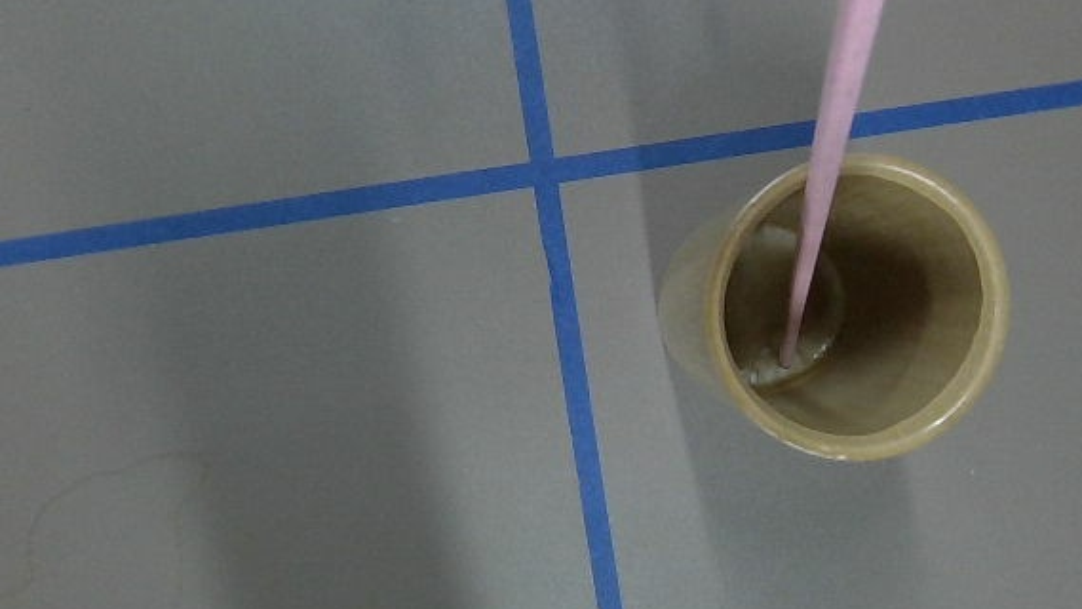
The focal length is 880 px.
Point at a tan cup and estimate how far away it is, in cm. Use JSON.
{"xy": [906, 322], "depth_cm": 28.9}
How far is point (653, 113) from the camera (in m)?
0.354
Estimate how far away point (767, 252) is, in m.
0.353
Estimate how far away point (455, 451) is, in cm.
35.8
